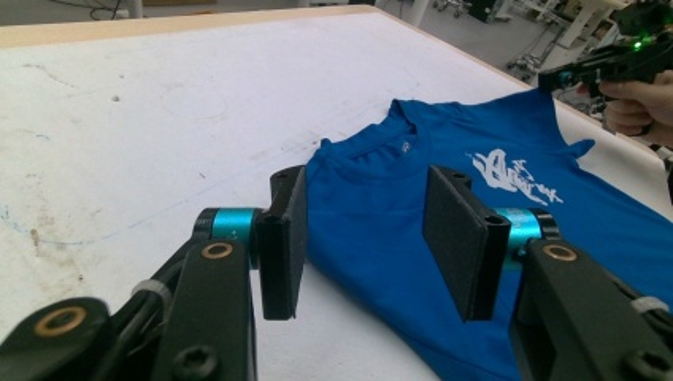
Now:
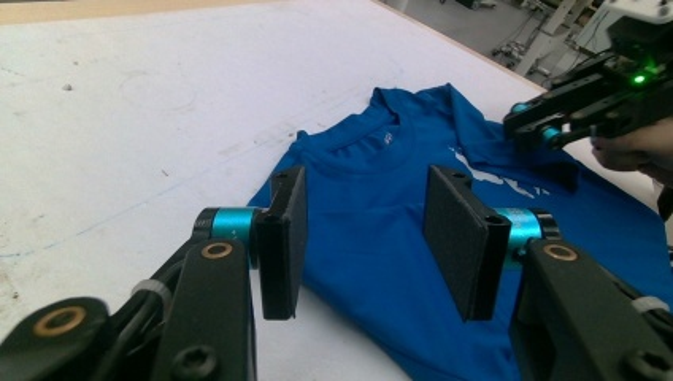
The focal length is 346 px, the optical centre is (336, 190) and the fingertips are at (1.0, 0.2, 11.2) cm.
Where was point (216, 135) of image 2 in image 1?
[247, 142]
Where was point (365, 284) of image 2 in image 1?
[386, 279]
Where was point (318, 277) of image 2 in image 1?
[342, 270]
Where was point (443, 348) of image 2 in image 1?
[459, 338]
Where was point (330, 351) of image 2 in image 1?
[354, 338]
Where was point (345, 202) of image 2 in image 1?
[365, 205]
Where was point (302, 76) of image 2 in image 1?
[324, 89]
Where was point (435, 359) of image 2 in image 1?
[451, 348]
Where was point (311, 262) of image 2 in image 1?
[335, 257]
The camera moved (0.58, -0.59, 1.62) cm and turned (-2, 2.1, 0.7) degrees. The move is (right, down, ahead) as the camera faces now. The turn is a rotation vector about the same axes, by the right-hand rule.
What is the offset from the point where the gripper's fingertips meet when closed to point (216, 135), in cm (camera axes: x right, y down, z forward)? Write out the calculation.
Match in image 1: (247, 142)
Lens distortion: small
Corrected for the turn = (247, 142) rotated by (2, -2.1, -0.7) degrees = (232, 130)
Parallax in x = 232 − 216 = 16 px
Pixels from centre = 232 − 336 = -104 px
Depth = (focal length × move right − pixels from centre × move ahead) ÷ parallax = (346 × 0.58 − (-104) × 1.62) ÷ 16 = (200.68 − (-168.48)) ÷ 16 = 369.16 ÷ 16 = 23.1 cm
Right of the camera = (x − centre x) × depth ÷ focal length = (216 − 336) × 23.1 ÷ 346 = -8.0 cm
Down from the camera = (y − centre y) × depth ÷ focal length = (135 − 190) × 23.1 ÷ 346 = -3.7 cm
From the fingertips = (right, down, depth) − fingertips = (-8.0, -3.7, 23.1) − (1.0, 0.2, 11.2) = (-9.0, -3.9, 11.9) cm
If I closed now, would that point be between the fingertips? no
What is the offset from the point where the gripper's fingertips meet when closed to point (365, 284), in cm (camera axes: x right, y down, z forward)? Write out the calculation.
Match in image 1: (386, 279)
Lens distortion: small
Corrected for the turn = (386, 279) rotated by (2, -2.1, -0.7) degrees = (374, 265)
Parallax in y = 265 − 284 = -19 px
Pixels from centre = 265 − 190 = 75 px
Depth = (focal length × move down − pixels from centre × move ahead) ÷ parallax = (346 × (-0.59) − 75 × 1.62) ÷ (-19) = (-204.14 − 121.5) ÷ (-19) = -325.64 ÷ (-19) = 17.1 cm
Right of the camera = (x − centre x) × depth ÷ focal length = (365 − 336) × 17.1 ÷ 346 = 1.4 cm
Down from the camera = (y − centre y) × depth ÷ focal length = (284 − 190) × 17.1 ÷ 346 = 4.6 cm
From the fingertips = (right, down, depth) − fingertips = (1.4, 4.6, 17.1) − (1.0, 0.2, 11.2) = (0.4, 4.4, 5.9) cm
If I closed now, would that point be between the fingertips? no
